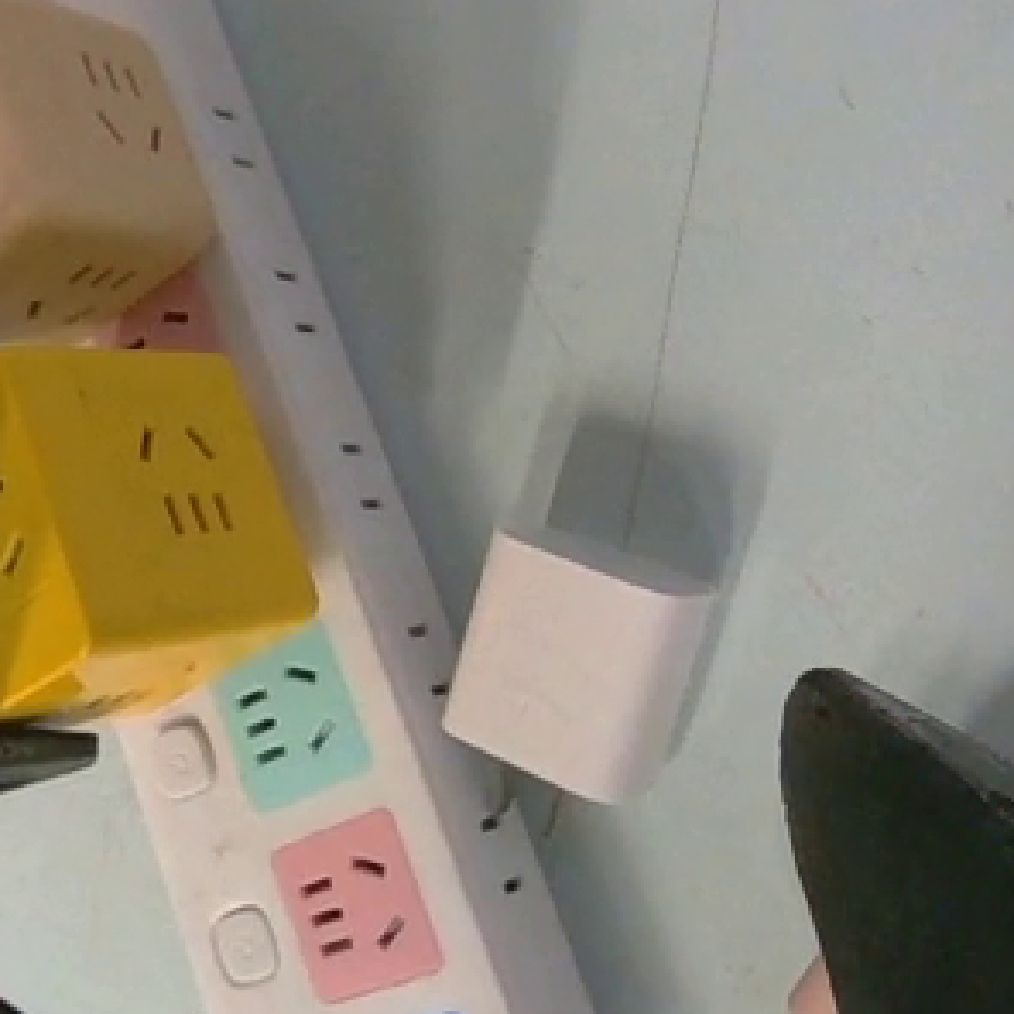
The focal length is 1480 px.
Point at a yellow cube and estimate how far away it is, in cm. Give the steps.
Location: (63, 529)
Edges: (18, 346), (127, 710)
Apparent size = √((127 − 18)² + (710 − 346)²) = 380 px
True size ≈ 6.9 cm
Depth = focal length × true size / apparent size = 1480 × 6.9 / 380 = 26.9 cm
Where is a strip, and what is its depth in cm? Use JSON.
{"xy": [388, 864], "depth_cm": 29.8}
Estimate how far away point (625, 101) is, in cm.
29.7
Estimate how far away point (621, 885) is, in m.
0.30
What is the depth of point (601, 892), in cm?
30.5
